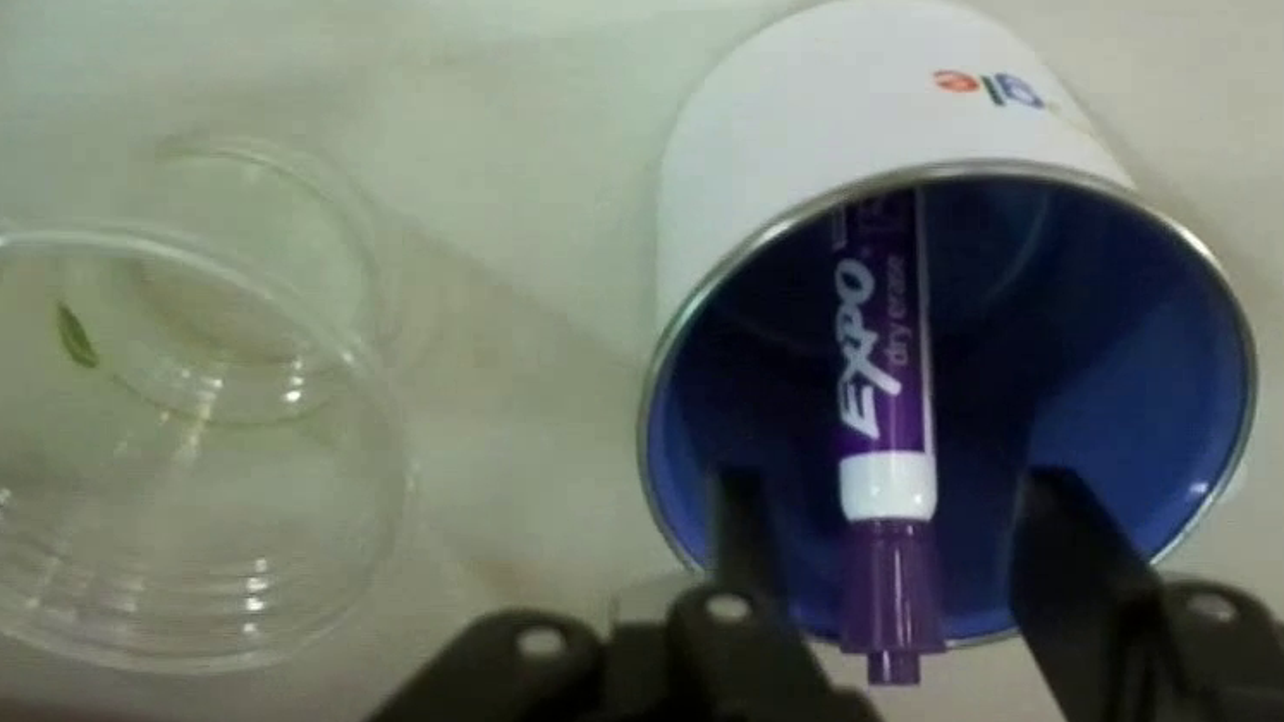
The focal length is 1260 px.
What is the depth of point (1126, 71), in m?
0.25
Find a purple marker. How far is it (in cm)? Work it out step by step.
Location: (882, 389)
Endpoints: (839, 441), (932, 436)
Size in the image = √((932 − 839)² + (441 − 436)²) = 93 px
Real size ≈ 1.7 cm
Depth = focal length × real size ÷ size in the image = 1260 × 1.7 ÷ 93 = 23.0 cm
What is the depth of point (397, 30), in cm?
24.5
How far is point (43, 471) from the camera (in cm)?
25.1
